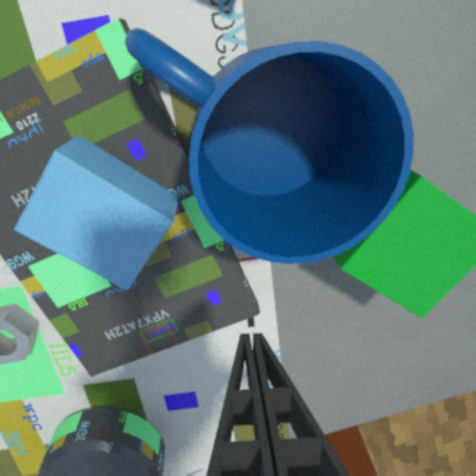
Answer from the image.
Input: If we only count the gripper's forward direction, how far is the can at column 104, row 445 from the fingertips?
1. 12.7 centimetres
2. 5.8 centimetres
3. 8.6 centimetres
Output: 3.
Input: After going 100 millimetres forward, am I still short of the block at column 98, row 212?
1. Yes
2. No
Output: 2.
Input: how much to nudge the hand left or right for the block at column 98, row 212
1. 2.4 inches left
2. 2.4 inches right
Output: 1.
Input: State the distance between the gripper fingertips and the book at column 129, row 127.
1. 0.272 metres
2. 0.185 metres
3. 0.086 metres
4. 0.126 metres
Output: 4.
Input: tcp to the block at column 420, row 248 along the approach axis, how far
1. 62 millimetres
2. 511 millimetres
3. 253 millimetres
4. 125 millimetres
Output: 1.
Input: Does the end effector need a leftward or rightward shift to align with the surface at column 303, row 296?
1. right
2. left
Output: 1.
